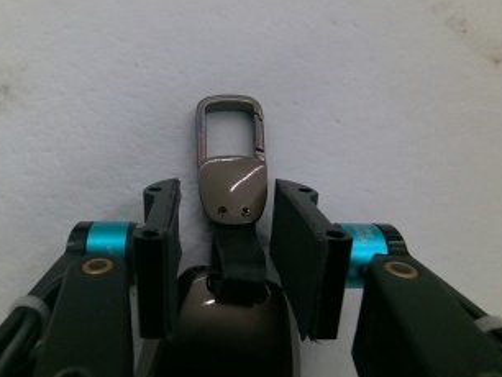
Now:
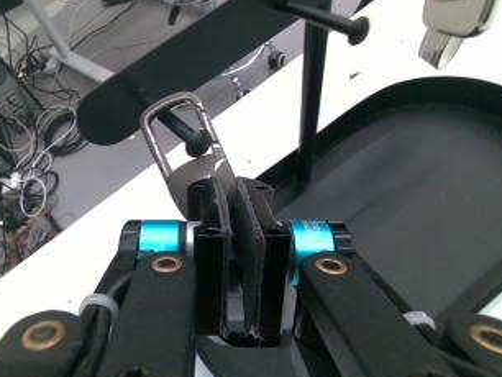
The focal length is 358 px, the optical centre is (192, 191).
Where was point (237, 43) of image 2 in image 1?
moved
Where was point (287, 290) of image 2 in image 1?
on the gripper
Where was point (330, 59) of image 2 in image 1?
out of view
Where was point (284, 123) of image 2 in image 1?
out of view
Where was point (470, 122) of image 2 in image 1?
out of view
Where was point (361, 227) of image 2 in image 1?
out of view
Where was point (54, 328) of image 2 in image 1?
on the gripper
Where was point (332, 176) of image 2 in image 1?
out of view
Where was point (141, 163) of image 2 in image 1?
out of view
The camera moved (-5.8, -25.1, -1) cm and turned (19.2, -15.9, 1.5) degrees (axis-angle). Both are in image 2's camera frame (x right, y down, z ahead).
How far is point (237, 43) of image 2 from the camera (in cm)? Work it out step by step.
Same point in image 1: it moved, so can't triangulate
Estimated depth ≈ 14.1 cm
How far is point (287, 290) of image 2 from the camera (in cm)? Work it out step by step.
Same point in image 1: it moves with the camera, so can't triangulate
Estimated depth ≈ 8.1 cm
